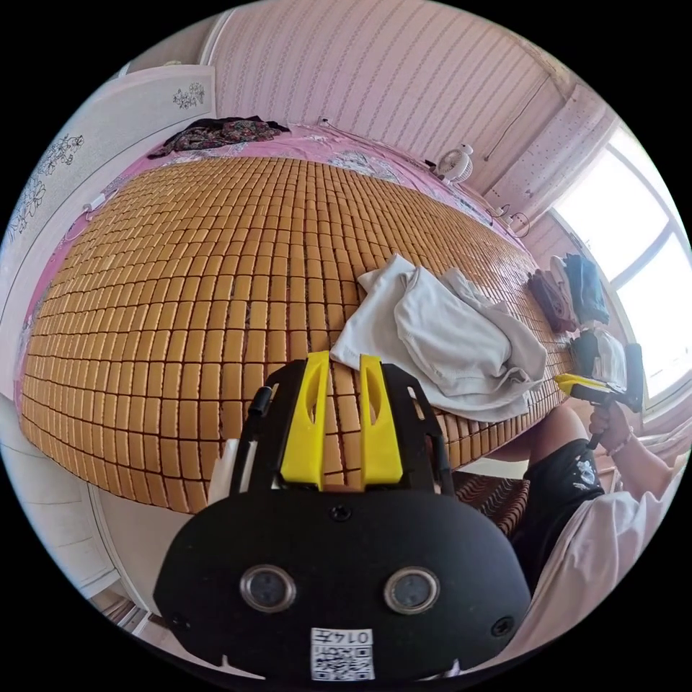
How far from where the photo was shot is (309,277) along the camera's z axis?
0.32 metres

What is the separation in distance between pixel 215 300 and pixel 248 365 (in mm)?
117

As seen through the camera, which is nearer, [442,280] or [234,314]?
[234,314]

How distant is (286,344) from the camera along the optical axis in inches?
10.38

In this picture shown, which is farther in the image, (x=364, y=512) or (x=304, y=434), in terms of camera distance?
(x=304, y=434)

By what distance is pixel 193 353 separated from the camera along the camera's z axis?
217 mm

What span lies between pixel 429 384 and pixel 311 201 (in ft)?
1.64

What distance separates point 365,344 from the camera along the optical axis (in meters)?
0.29

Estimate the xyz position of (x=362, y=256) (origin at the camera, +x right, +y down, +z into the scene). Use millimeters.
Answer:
(28, -196, 383)

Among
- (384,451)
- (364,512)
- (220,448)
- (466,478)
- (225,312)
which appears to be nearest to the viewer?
(364,512)

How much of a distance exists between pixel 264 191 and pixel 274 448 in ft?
1.93

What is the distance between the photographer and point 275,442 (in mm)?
69

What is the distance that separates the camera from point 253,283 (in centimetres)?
28.2

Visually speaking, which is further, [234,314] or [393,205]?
[393,205]

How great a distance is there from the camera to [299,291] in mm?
301

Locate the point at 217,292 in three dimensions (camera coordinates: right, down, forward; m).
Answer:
(-0.197, -0.091, 0.257)

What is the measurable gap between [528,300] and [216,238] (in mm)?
1098

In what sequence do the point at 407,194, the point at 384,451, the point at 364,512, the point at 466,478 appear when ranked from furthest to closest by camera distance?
the point at 407,194, the point at 466,478, the point at 384,451, the point at 364,512

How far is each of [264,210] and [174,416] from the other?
16.92 inches

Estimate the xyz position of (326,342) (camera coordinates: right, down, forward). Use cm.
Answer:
(-3.2, -1.5, 28.2)

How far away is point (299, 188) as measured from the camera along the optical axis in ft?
1.44

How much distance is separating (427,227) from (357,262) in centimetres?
39.3

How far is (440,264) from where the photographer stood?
0.48 meters
